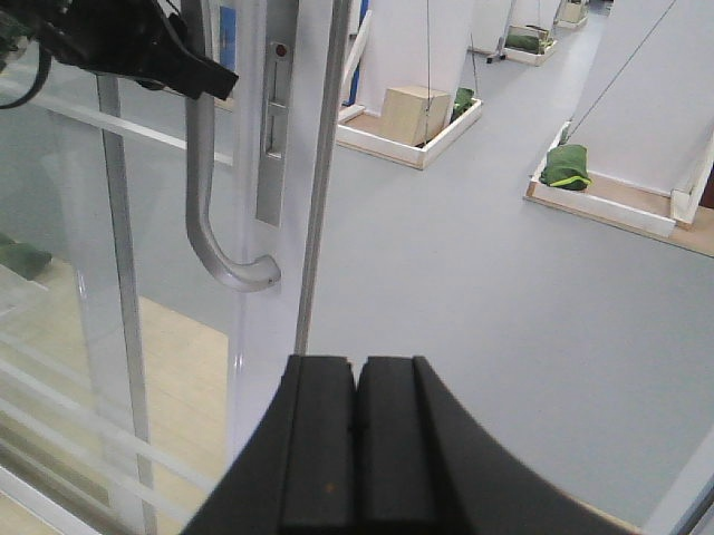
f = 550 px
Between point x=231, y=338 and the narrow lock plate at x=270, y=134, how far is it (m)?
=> 0.256
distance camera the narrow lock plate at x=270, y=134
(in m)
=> 0.451
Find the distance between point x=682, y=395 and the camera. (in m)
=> 1.609
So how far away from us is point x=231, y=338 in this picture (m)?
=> 0.606
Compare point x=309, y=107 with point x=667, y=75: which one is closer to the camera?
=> point x=309, y=107
